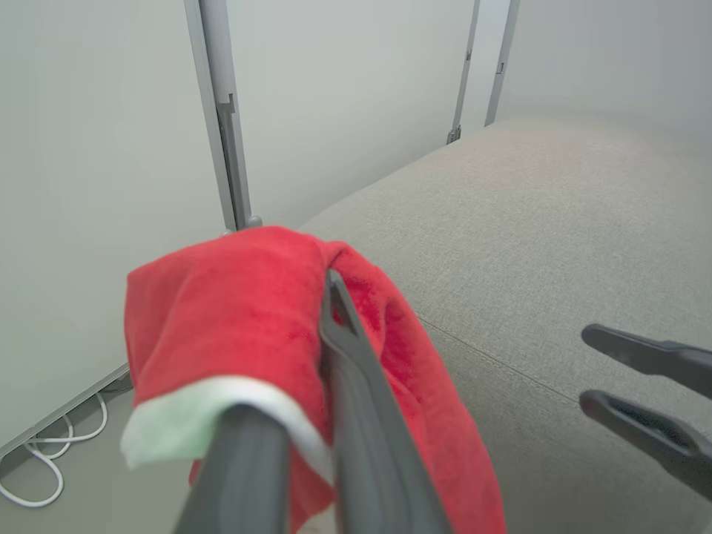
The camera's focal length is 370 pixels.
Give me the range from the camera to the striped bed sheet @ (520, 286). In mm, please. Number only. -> not in this picture
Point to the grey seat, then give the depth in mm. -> (550, 223), 514 millimetres
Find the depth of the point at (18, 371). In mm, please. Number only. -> 490
